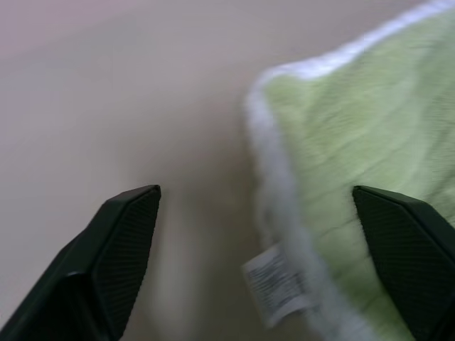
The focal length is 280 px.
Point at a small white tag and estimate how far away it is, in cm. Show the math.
Pixel: (275, 288)
Opposite edges: (254, 296), (295, 274)
Size in pixels = √((295 - 254)² + (296 - 274)²) = 47 px
Actual size ≈ 1.5 cm
Depth = focal length · actual size / size in pixels = 280 · 1.5 / 47 = 8.9 cm
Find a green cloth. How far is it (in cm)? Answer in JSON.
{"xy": [370, 123], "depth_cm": 10.4}
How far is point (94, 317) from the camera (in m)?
0.06
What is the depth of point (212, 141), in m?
0.11
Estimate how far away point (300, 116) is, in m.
0.10
